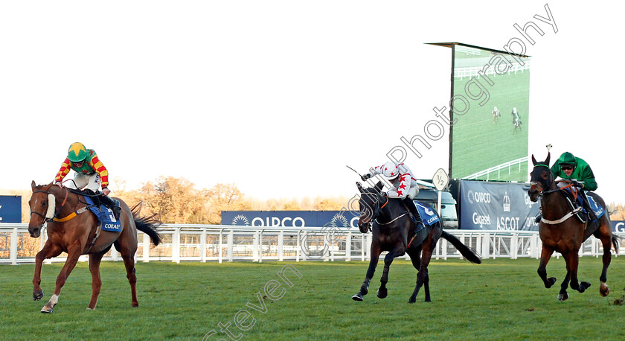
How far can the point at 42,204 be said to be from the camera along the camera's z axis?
14703 millimetres

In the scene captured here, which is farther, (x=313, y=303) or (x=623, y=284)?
(x=623, y=284)

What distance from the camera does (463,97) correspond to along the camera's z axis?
206ft

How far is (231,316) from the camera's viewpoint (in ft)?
47.9

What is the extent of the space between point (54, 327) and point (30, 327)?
23 cm

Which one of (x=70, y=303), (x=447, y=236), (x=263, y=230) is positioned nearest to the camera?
(x=70, y=303)

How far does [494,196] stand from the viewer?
62750mm

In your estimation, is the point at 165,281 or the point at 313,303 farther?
the point at 165,281

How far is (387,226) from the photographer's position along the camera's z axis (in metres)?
18.2

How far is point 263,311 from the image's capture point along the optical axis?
51.0 ft

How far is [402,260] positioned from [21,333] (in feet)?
104

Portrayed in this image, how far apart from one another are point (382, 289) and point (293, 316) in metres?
2.81

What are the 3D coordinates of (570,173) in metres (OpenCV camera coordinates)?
(3.80, 0.05, 20.47)

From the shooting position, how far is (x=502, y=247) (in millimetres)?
54312

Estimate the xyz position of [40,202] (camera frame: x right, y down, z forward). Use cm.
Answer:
(-288, 33, 1469)

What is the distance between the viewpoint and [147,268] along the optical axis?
3136 cm

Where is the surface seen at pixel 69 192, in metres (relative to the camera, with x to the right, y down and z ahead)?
(-2.71, 0.24, 15.48)

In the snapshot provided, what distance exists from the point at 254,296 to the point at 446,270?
1394 centimetres

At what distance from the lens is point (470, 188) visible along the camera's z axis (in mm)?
61937

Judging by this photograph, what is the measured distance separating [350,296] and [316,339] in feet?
23.8

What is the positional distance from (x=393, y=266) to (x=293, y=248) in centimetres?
767

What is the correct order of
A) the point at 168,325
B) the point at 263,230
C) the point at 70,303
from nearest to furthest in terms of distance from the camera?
the point at 168,325 → the point at 70,303 → the point at 263,230

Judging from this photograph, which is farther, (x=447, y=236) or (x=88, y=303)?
(x=447, y=236)
